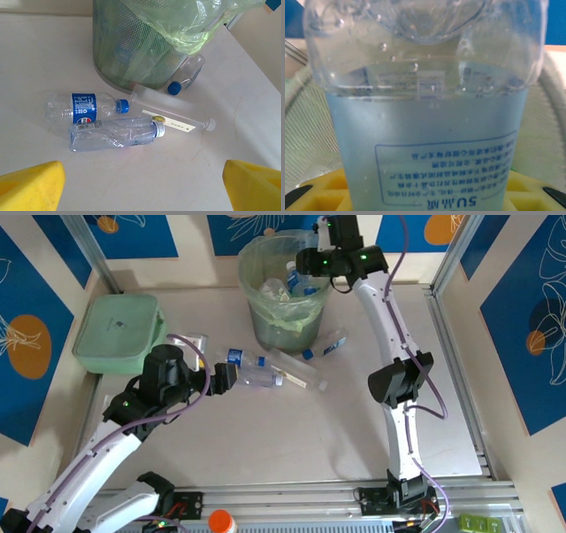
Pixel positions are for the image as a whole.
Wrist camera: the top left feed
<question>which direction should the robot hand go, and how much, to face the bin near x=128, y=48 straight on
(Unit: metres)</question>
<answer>0.026 to the left / 0.031 up</answer>
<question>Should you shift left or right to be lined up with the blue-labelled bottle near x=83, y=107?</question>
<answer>left</answer>
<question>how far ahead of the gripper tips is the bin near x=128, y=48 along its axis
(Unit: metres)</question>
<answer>0.246</answer>
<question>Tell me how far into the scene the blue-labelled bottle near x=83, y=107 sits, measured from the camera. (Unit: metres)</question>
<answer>0.309</answer>
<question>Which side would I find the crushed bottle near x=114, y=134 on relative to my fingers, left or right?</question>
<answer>left</answer>
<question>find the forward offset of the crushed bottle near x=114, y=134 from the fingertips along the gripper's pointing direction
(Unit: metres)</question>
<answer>0.187</answer>
